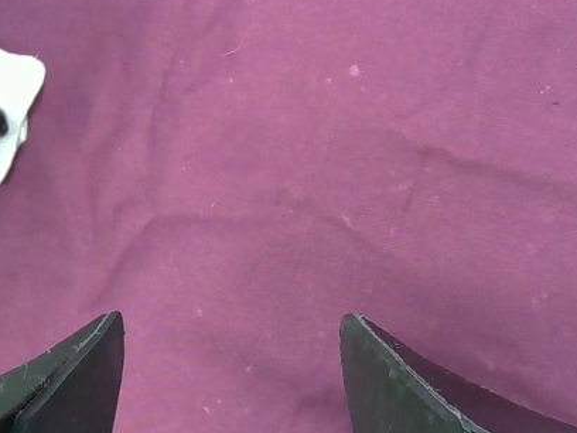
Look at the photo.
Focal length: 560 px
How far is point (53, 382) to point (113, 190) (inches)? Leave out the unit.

6.7

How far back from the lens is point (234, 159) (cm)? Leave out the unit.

23.2

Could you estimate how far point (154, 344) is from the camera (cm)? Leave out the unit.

23.3

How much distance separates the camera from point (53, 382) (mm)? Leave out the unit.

91

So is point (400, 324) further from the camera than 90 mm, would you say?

Yes.

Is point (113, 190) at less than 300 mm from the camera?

Yes.

